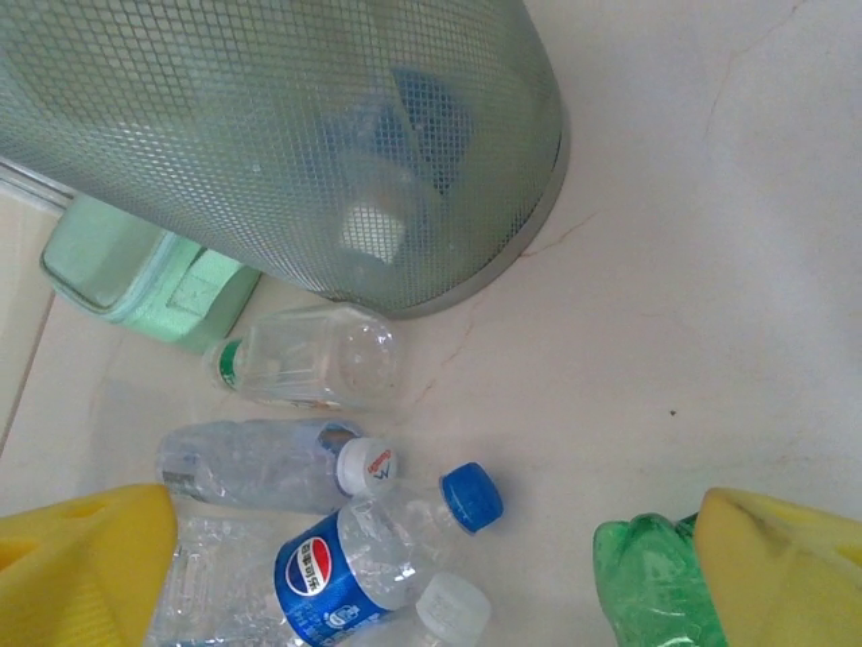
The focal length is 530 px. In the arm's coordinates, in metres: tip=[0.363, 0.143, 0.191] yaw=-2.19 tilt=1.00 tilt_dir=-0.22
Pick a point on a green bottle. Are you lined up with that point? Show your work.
Green bottle: pixel (652, 580)
Going straight down, the gripper lands at: (619, 537)
Error right in the picture ≈ 0.011 m
Error up in the picture ≈ -0.014 m
Picture right, in the arm's axes = (cos(yaw), sin(yaw)) = (cos(-2.19), sin(-2.19)) = (-0.580, -0.814)
Picture up, in the arm's axes = (-sin(yaw), cos(yaw)) = (0.814, -0.580)
Move = error right · picture right + error up · picture up = 0.011 · (-0.580, -0.814) + (-0.014) · (0.814, -0.580) = (-0.018, -0.001) m
New position = tip + move = (0.363, 0.143) + (-0.018, -0.001) = (0.345, 0.142) m
Length of the move = √((-0.018)² + (-0.001)²) = 0.018 m
Lined up (within 0.02 m)? 0.018 < 0.02, so yes
